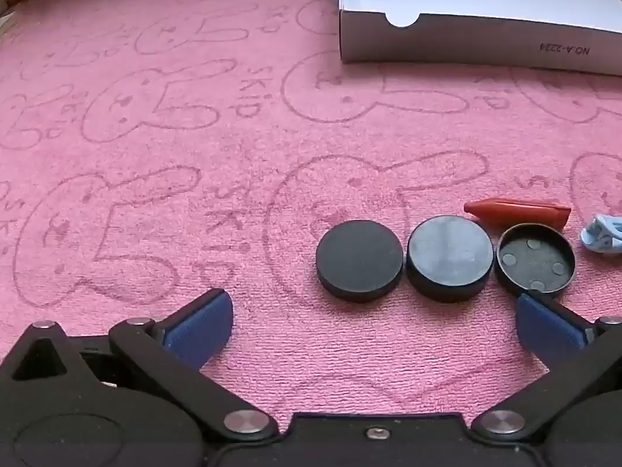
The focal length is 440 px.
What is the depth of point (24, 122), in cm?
24.2
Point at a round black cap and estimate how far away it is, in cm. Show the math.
Location: (357, 257)
Opposite edges: (316, 261), (402, 261)
Apparent size = 402 - 316 = 86 px
Physical size: about 3.3 cm
Distance from the camera = focal length * physical size / apparent size = 440 * 3.3 / 86 = 16.9 cm
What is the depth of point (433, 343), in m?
0.148
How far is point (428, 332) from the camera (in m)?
0.150
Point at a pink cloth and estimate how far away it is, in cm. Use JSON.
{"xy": [166, 132], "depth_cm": 22.6}
